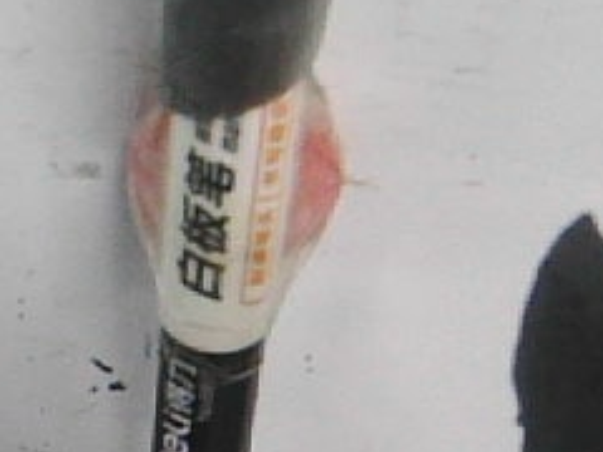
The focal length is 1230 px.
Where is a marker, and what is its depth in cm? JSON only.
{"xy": [234, 146], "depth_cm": 15.4}
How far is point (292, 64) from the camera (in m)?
0.150
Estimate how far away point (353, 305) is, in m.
0.194
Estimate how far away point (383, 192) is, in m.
0.185
